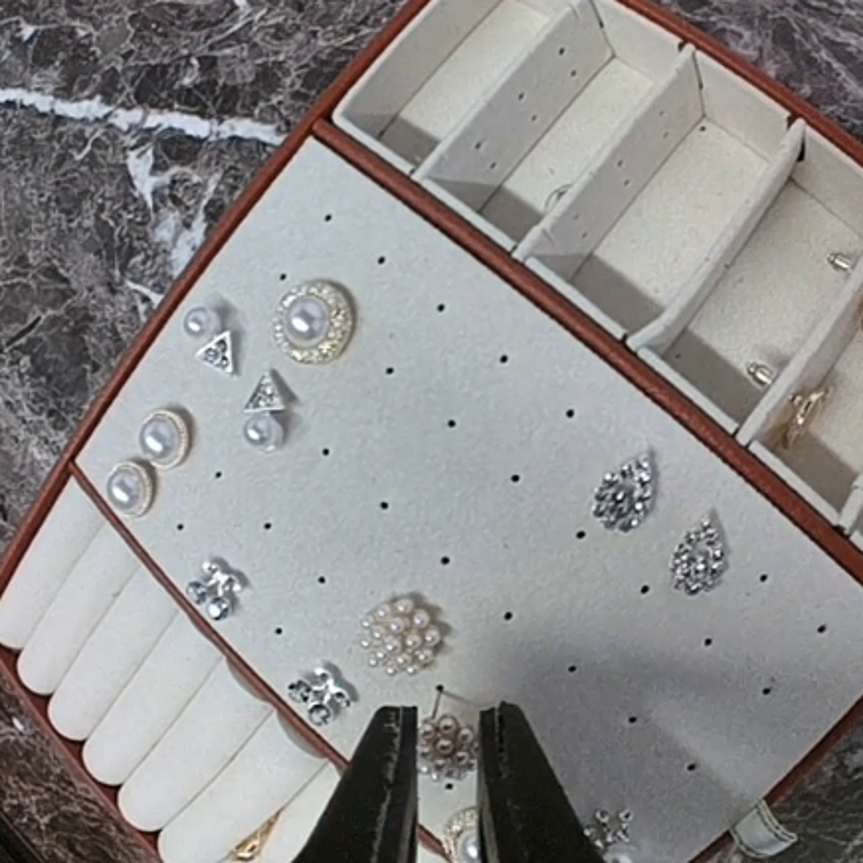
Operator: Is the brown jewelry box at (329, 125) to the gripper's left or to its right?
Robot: left
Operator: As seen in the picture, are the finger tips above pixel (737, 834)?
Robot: yes
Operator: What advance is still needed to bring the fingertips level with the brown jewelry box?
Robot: ~2.9in
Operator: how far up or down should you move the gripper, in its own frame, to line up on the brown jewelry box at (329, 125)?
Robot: up by 3.1in
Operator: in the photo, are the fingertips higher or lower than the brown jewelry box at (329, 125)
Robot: lower
